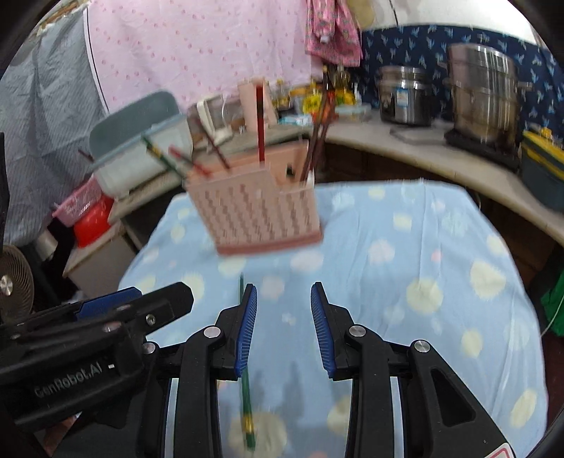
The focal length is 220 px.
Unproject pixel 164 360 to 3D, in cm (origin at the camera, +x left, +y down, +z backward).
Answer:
(4.5, 4.6, -6.4)

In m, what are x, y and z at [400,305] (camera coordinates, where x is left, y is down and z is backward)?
(-0.138, 0.081, -0.222)

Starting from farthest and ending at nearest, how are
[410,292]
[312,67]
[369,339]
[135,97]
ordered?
[312,67]
[135,97]
[410,292]
[369,339]

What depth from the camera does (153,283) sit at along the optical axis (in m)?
0.342

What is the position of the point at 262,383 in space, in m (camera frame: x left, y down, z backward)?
(0.022, 0.155, -0.193)

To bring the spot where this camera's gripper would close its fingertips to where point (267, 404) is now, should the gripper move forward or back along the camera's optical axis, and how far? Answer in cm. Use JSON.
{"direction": "forward", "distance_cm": 4.4}

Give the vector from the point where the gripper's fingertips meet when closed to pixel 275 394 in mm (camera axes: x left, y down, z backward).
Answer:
(9, 124, -53)

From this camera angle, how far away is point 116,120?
0.567m

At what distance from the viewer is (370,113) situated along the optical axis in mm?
963

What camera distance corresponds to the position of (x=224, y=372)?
64mm

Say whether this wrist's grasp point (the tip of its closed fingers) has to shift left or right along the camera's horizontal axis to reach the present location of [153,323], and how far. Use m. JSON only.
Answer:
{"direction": "left", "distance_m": 0.059}

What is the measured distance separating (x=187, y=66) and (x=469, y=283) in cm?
115.9

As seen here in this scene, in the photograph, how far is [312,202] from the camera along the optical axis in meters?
0.298

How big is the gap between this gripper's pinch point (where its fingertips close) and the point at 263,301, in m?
0.159

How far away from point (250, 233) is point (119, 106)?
2.947 feet

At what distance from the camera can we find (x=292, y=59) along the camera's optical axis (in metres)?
0.942

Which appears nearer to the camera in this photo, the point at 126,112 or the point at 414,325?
the point at 414,325

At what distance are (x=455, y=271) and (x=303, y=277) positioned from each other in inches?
8.58

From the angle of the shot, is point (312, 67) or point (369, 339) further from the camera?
point (312, 67)

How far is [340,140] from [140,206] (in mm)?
707

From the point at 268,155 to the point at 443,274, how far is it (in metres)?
0.301

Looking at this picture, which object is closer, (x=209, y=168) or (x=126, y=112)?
(x=209, y=168)

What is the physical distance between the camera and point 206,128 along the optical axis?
2.490 ft

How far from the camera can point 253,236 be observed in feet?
1.100

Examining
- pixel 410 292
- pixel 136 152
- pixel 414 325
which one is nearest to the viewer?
pixel 414 325

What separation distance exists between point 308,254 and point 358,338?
0.838ft

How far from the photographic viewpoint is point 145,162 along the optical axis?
0.603m
